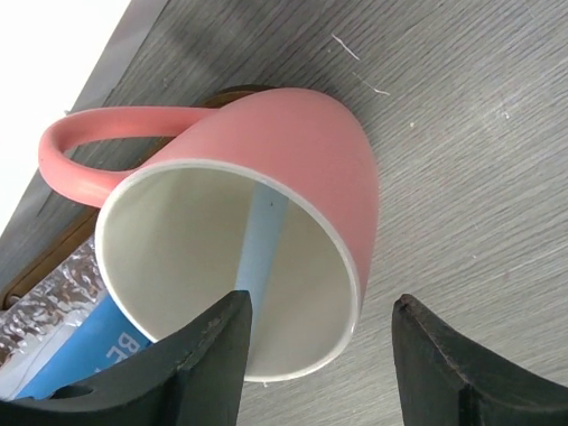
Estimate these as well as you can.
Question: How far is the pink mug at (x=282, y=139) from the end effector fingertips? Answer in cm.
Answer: Close to 5 cm.

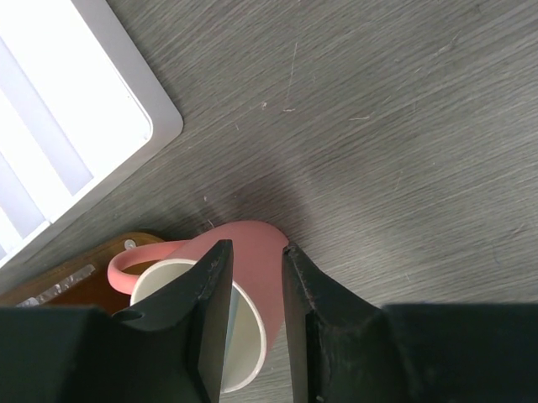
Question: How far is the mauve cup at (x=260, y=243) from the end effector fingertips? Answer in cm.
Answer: Close to 8 cm.

